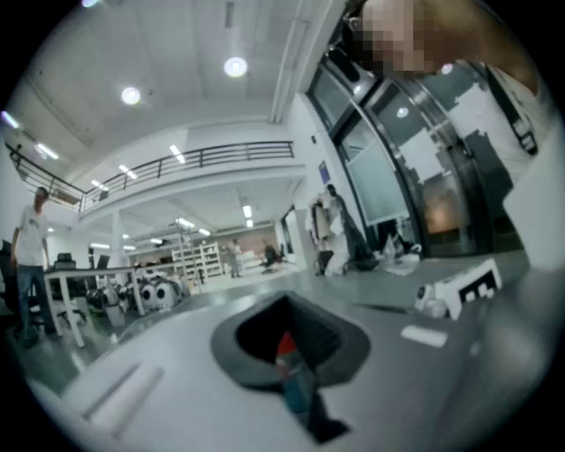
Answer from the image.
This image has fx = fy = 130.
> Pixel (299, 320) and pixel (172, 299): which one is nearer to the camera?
The nearer one is pixel (299, 320).
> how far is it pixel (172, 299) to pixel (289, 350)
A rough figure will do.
Estimated: 253 cm.
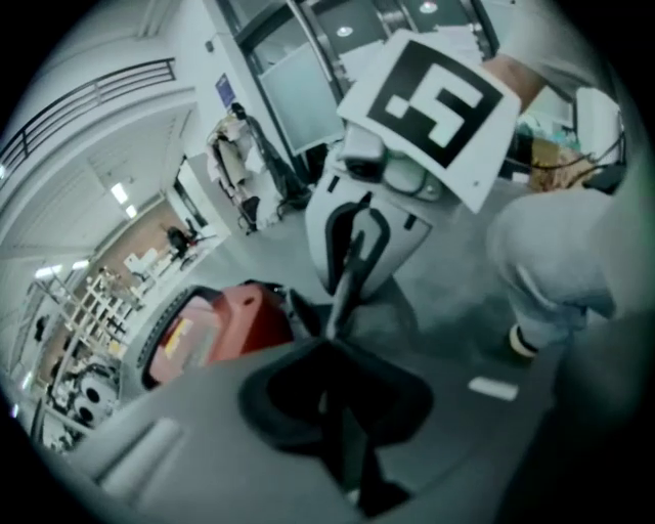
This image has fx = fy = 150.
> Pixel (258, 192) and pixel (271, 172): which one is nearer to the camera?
The nearer one is pixel (271, 172).
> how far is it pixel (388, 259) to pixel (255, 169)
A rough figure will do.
Estimated: 196 cm.
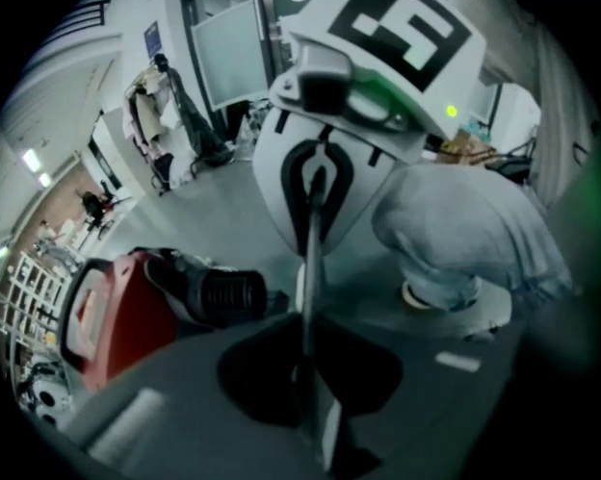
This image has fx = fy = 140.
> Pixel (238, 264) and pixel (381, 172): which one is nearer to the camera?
The nearer one is pixel (381, 172).
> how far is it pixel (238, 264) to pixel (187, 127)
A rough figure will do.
Estimated: 154 cm.
